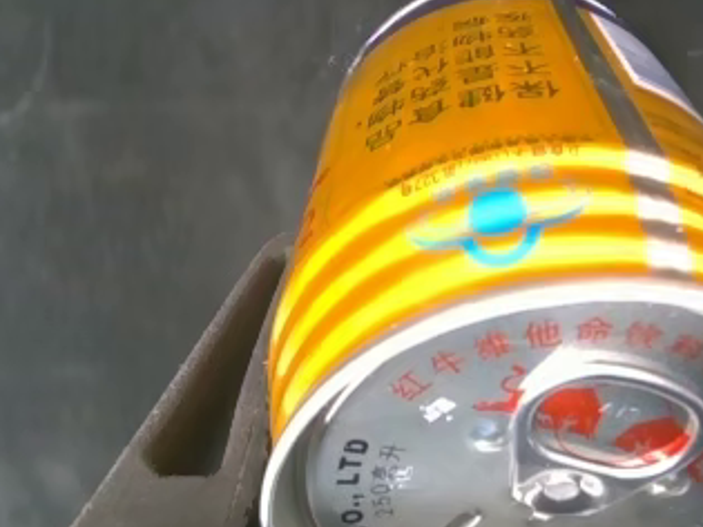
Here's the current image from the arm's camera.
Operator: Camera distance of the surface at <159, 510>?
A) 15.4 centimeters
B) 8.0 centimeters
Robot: B
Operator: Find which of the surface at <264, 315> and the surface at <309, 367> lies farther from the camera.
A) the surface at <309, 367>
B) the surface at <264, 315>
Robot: B
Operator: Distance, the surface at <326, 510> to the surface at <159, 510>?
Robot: 1.8 centimeters
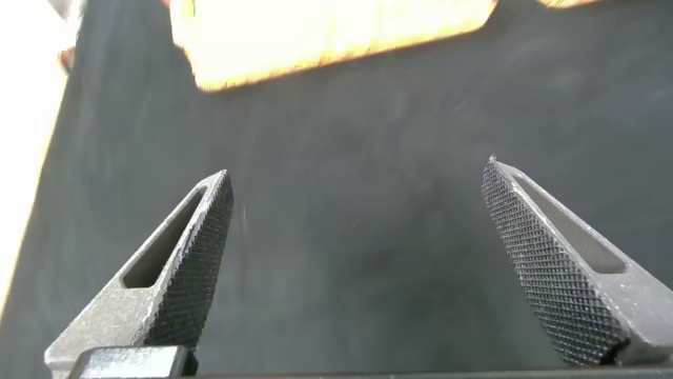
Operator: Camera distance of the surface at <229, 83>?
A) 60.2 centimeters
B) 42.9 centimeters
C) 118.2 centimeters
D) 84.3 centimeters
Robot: B
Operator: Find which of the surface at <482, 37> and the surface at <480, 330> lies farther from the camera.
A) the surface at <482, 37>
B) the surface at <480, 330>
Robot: A
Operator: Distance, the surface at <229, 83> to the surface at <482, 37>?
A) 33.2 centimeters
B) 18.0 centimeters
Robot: A
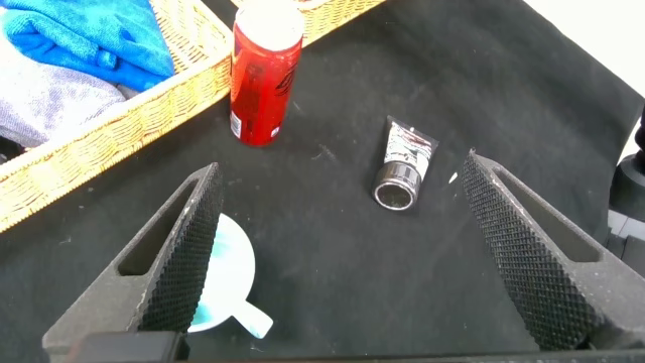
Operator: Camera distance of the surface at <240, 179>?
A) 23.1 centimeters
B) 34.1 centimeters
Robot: B
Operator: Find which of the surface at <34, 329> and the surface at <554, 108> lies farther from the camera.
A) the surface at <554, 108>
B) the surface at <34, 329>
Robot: A
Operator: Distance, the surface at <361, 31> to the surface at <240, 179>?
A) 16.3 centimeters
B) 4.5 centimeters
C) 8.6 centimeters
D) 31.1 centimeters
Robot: D
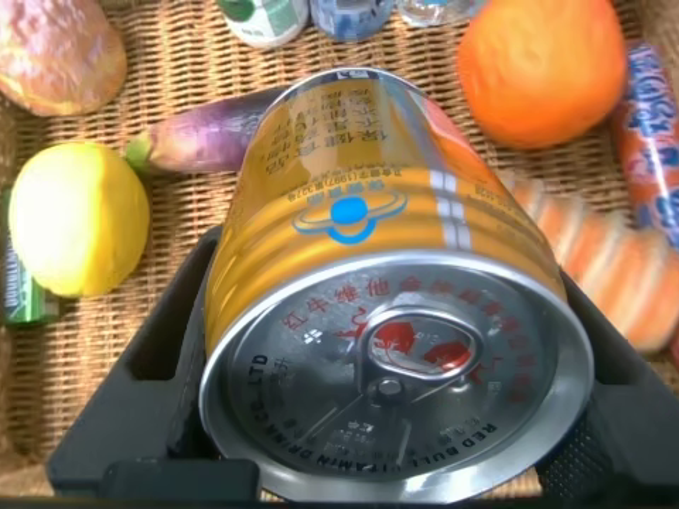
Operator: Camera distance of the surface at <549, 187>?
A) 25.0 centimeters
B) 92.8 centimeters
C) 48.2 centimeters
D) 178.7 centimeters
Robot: A
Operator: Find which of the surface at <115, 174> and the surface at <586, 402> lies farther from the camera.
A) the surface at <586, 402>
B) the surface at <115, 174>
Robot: B
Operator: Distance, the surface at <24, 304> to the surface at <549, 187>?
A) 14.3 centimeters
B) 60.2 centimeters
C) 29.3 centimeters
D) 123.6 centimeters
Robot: C
